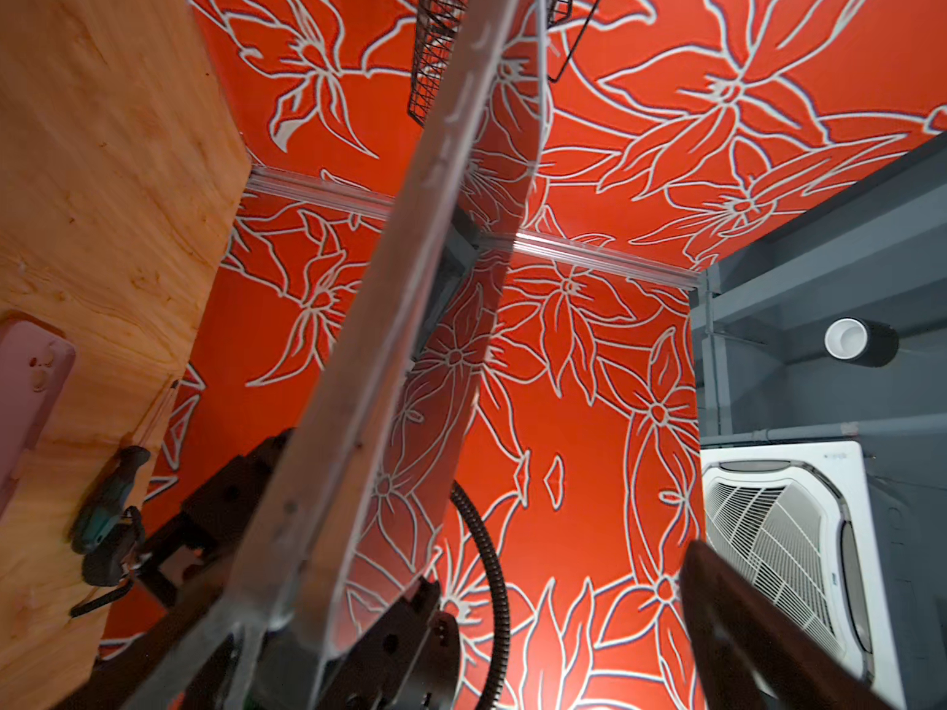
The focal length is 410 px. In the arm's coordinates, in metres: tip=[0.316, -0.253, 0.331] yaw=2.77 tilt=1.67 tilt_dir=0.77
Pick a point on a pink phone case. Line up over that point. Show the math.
Pink phone case: at (19, 399)
Spot straight below the gripper: left of the image
Error right in the image ~ -0.272 m (measured parallel to the ground, though from here the point appears right of the landing spot)
Error up in the image ~ -0.148 m
Image right, in the arm's axes = (cos(yaw), sin(yaw)) = (cos(2.77), sin(2.77)) = (-0.932, 0.363)
Image up, in the arm's axes = (-sin(yaw), cos(yaw)) = (-0.363, -0.932)
Move = error right * image right + error up * image up = -0.272 * (-0.932, 0.363) + (-0.148) * (-0.363, -0.932) = (0.307, 0.039) m
Goal = tip + move = (0.316, -0.253) + (0.307, 0.039) = (0.623, -0.214) m
Length of the move = sqrt(0.307**2 + 0.039**2) = 0.309 m
Lined up before the move (within 0.02 m)? 0.309 >= 0.02, so no
